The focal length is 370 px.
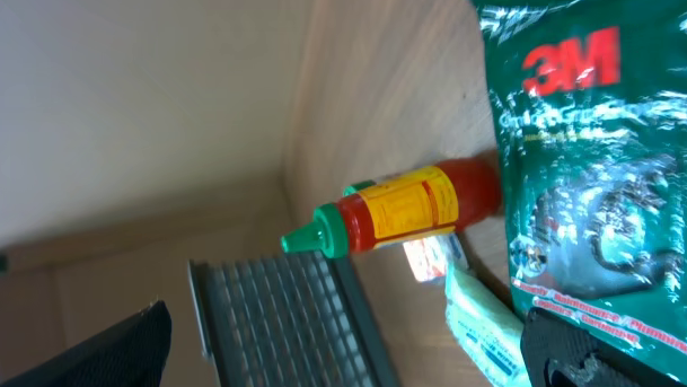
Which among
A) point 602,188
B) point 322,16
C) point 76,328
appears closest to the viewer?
point 602,188

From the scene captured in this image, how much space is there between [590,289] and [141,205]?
3.189 ft

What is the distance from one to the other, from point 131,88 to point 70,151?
19.1 cm

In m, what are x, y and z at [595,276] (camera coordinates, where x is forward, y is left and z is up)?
(0.229, -0.159, -0.053)

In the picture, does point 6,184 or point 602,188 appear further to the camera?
point 6,184

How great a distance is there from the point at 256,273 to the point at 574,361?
0.606m

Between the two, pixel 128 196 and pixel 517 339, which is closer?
pixel 517 339

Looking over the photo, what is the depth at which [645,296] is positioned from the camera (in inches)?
8.00

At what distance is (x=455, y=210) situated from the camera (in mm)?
282

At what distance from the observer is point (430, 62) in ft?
1.142

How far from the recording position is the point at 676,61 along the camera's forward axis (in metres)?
0.167

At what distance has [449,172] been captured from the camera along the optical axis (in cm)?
29.1

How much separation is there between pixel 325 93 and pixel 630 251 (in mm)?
492

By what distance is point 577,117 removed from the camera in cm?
21.4

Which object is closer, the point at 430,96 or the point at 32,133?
the point at 430,96

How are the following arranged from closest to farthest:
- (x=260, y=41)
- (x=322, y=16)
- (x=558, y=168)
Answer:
(x=558, y=168), (x=322, y=16), (x=260, y=41)

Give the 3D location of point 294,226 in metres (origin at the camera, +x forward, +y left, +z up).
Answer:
(1.064, 0.140, -0.095)

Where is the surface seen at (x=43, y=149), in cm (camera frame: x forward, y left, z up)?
(63.4, 52.2, 7.7)

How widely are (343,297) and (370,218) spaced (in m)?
0.434

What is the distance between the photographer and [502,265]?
325 millimetres

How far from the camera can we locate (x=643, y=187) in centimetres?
19.1

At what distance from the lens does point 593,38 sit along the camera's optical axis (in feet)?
0.641

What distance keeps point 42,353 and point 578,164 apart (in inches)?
42.84
